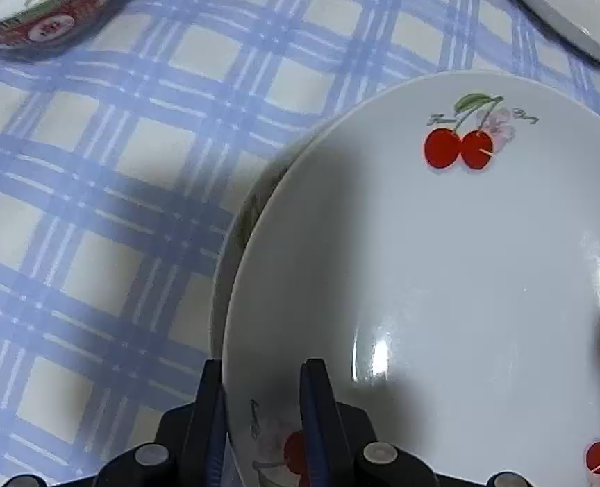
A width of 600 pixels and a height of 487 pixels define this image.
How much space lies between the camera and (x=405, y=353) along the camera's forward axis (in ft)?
0.481

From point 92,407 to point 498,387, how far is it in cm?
16.0

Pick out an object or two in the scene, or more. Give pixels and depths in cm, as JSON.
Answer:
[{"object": "white cherry plate", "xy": [452, 297], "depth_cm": 15.1}, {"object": "blue checked tablecloth", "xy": [29, 227], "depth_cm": 16.1}]

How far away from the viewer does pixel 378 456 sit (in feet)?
0.253

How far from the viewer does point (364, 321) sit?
0.145 meters

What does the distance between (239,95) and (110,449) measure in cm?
16.5

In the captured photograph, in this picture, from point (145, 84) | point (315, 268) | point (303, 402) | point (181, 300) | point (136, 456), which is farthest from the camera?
point (145, 84)

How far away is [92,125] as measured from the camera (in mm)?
177

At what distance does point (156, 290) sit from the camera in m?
0.165

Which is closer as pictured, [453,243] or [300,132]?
[453,243]

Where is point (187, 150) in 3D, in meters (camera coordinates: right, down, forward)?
(-0.049, -0.041, 0.181)

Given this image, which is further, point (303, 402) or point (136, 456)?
point (303, 402)

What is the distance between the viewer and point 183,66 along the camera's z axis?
191 mm

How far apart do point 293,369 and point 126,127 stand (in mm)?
130

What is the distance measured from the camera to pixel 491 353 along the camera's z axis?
0.149m

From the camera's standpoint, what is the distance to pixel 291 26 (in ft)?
0.681

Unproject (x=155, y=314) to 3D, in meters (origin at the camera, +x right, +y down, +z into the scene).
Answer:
(-0.057, 0.028, 0.162)

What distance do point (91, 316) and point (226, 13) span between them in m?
0.167
